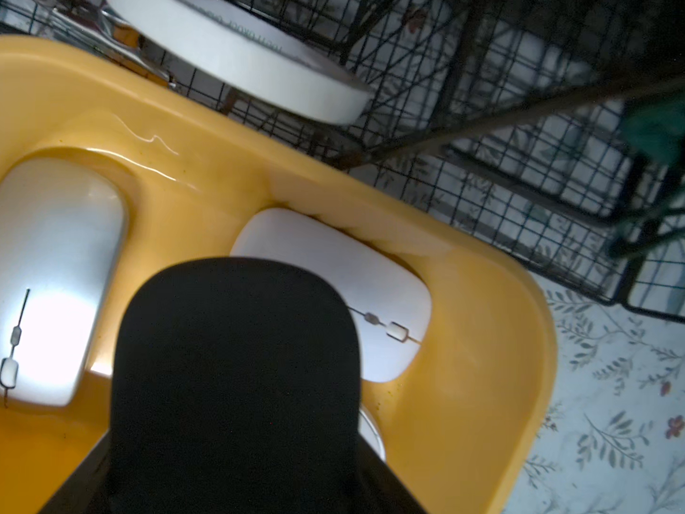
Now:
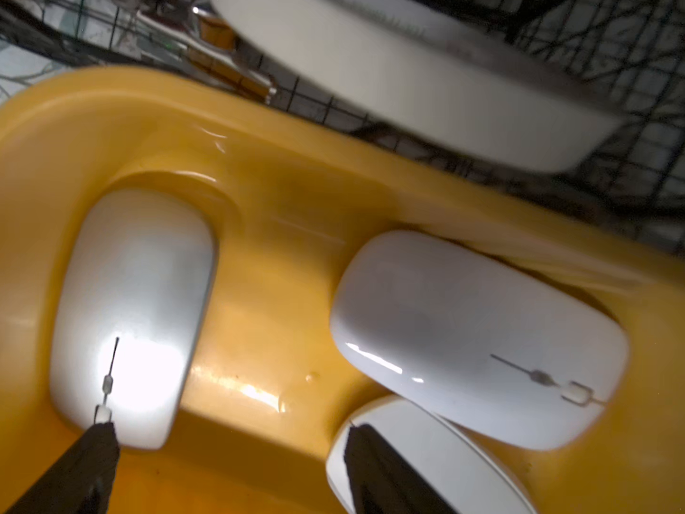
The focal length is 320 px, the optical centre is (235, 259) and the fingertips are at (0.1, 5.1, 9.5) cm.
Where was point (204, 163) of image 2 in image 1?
[118, 143]
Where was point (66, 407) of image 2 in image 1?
out of view
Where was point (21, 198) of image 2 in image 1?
out of view
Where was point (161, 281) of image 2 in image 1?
[74, 240]
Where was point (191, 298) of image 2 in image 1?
[101, 258]
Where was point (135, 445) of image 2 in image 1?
[40, 402]
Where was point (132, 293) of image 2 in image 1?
[44, 250]
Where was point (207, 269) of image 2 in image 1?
[116, 233]
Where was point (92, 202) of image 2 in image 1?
[7, 170]
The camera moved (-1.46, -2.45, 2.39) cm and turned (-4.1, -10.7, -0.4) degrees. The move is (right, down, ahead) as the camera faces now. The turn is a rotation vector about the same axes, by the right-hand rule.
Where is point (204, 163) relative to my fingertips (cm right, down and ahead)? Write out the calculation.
Same point in image 1: (118, 143)
Lens distortion: small, but non-square pixels can throw off triangulation
Estimated depth ≈ 12.1 cm
Right of the camera ≈ -1.2 cm
Down from the camera ≈ -3.4 cm
From the fingertips = (right, down, depth) - fingertips = (-1.2, -3.4, 12.1) - (0.1, 5.1, 9.5) = (-1.3, -8.5, 2.6) cm
Between the fingers? no
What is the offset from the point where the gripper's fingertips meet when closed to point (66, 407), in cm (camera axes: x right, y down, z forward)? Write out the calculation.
Same point in image 1: out of view, so can't triangulate
Estimated depth ≈ 13.2 cm
Right of the camera ≈ -7.0 cm
Down from the camera ≈ 5.7 cm
From the fingertips = (right, down, depth) - fingertips = (-7.0, 5.7, 13.2) - (0.1, 5.1, 9.5) = (-7.1, 0.6, 3.7) cm
Between the fingers? no
